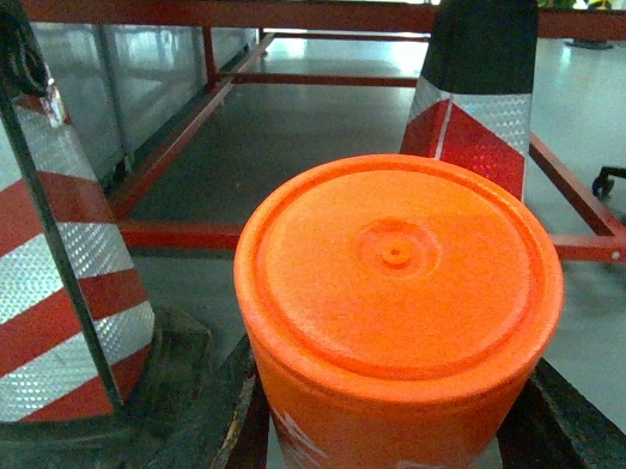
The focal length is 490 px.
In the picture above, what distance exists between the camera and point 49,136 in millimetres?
540

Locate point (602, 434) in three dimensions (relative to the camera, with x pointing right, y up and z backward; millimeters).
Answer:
(40, -28, -64)

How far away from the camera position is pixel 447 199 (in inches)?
2.82

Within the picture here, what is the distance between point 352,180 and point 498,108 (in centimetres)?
50.8

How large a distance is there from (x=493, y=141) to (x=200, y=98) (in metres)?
1.791

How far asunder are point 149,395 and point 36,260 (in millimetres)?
271

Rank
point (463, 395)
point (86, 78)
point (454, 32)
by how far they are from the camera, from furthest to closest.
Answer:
1. point (86, 78)
2. point (454, 32)
3. point (463, 395)

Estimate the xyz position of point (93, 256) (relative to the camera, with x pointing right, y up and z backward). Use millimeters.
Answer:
(-270, -27, -608)

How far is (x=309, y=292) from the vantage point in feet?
0.208

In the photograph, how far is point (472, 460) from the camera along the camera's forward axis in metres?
0.073

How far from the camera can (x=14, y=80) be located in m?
0.494

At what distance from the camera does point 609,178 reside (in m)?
1.458

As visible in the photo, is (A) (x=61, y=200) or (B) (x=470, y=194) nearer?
(B) (x=470, y=194)

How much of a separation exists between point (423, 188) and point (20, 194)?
0.553 meters

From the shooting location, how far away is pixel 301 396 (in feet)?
0.205

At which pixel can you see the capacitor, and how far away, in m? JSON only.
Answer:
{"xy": [396, 290], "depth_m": 0.063}

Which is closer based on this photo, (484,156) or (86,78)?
(484,156)

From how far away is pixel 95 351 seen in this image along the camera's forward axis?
61.5 centimetres
